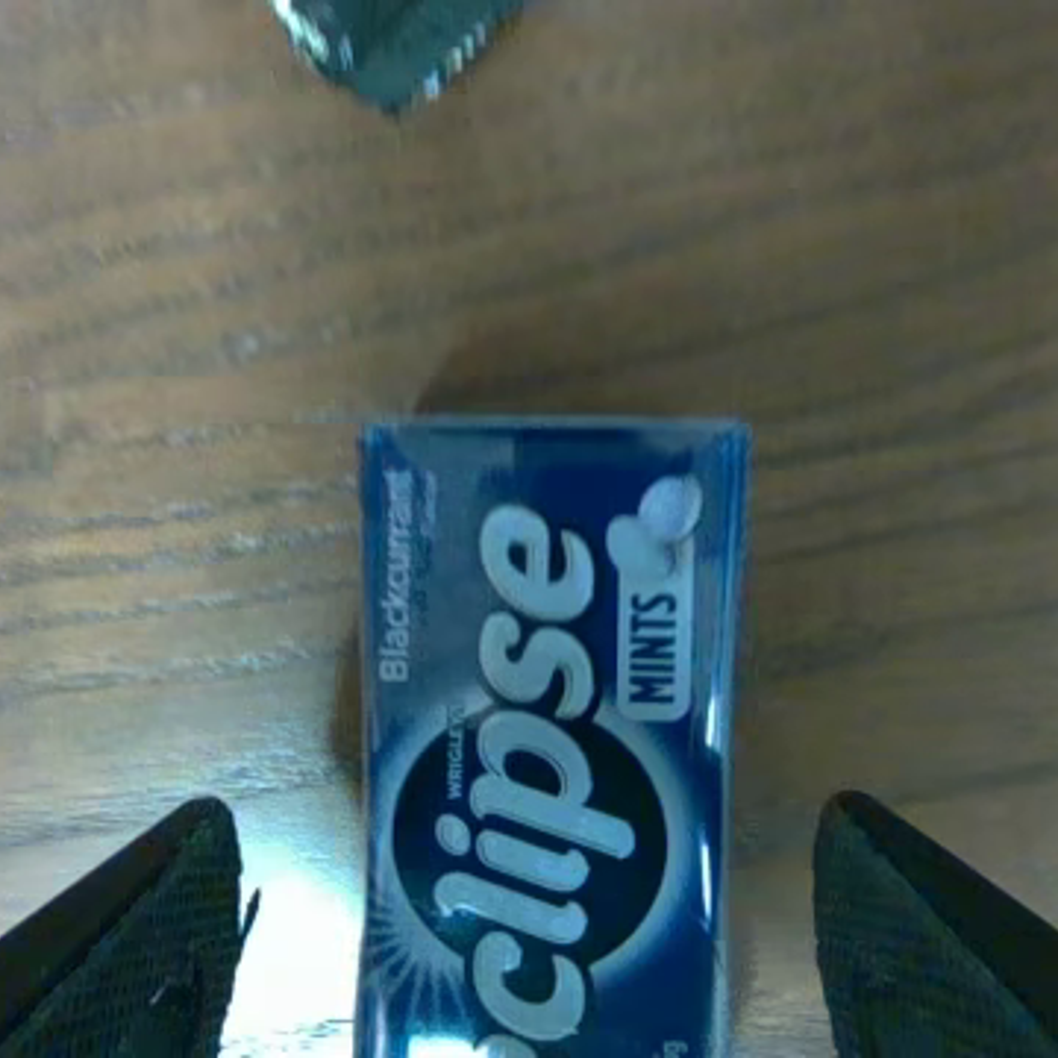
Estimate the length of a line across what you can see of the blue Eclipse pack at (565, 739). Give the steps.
True span ~ 3.4 cm
Endpoints: (368, 737), (727, 741)
Span in the image = sqrt((727 - 368)**2 + (741 - 737)**2) = 359 px
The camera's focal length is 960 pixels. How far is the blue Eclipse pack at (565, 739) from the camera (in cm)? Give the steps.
Depth = focal length * true span / span in the image = 960 * 3.4 / 359 = 9.1 cm
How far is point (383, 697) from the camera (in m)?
0.093
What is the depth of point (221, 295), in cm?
11.8
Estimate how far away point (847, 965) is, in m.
0.087
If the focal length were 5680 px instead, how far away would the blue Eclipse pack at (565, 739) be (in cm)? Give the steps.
Depth = focal length * true span / span in the image = 5680 * 3.4 / 359 = 53.8 cm
